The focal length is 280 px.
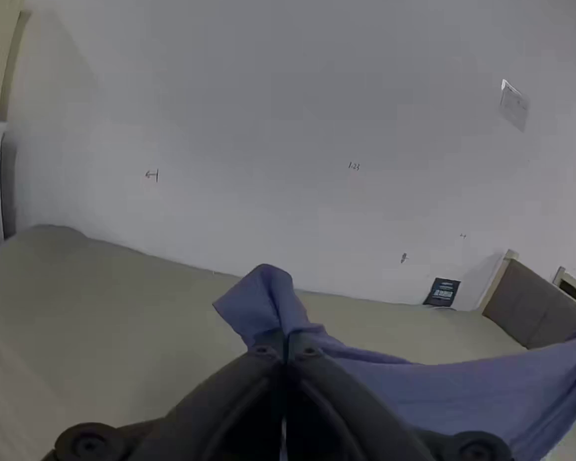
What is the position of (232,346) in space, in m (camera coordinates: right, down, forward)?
(-0.133, 0.280, 0.633)

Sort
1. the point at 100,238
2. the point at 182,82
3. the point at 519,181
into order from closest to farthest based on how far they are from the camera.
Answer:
the point at 182,82 < the point at 100,238 < the point at 519,181

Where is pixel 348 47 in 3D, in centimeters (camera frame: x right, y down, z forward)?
(19.8, -58.8, 76.9)

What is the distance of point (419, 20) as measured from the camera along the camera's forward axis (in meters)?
0.74

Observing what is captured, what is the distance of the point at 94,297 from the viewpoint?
0.60 metres

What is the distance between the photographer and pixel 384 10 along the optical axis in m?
0.72

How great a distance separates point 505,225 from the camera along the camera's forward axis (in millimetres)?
1108

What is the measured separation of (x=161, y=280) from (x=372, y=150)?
80.3cm

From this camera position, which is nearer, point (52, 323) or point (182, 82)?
point (52, 323)

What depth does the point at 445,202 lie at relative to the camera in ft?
3.33

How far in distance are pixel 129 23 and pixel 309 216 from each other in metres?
0.90

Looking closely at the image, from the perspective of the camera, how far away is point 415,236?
41.21 inches

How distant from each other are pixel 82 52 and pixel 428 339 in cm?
155.6

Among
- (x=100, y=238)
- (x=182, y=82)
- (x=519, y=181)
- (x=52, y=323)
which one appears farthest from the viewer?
(x=519, y=181)

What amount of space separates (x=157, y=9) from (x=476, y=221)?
1.48 meters

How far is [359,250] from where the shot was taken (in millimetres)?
1031

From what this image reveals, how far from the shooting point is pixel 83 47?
64.4 centimetres

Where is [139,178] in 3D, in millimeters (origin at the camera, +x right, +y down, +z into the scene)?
(-491, -167, 837)

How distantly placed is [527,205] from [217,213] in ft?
4.79

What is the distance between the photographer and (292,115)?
0.83 m

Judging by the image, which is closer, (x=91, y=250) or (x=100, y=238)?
(x=91, y=250)

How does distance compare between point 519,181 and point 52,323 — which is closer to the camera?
point 52,323

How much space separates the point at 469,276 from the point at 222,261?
3.720 ft
